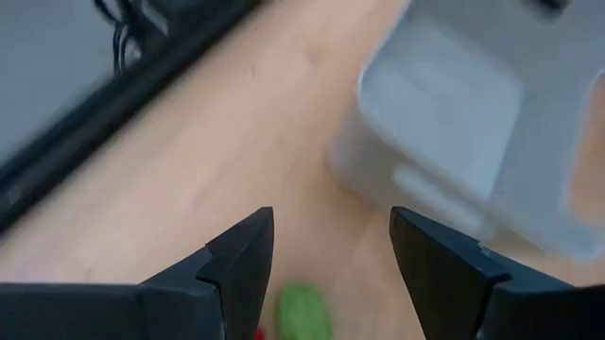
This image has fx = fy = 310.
estimated depth of pixel (31,128) = 166 millimetres.
pixel (562,81) camera range = 231 millimetres.
pixel (410,40) z-depth = 263 millimetres.
